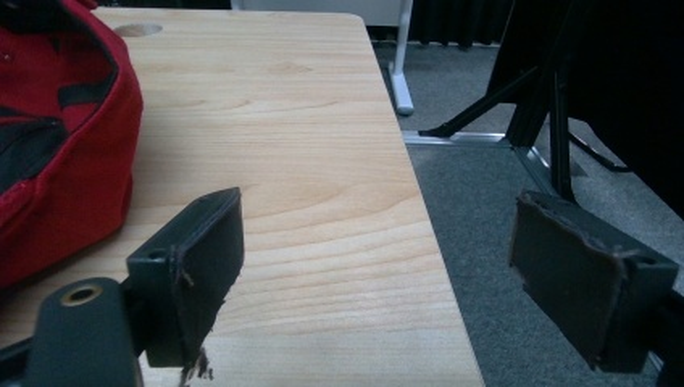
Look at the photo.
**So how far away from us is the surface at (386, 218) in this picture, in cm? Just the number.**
17.9

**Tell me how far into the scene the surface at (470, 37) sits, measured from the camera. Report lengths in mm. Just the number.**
2036

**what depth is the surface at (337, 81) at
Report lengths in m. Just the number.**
0.297

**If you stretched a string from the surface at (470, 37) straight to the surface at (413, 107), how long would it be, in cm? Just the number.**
87.1

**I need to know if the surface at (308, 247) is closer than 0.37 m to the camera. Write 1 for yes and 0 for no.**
1

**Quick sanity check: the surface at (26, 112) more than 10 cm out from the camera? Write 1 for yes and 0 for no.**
1

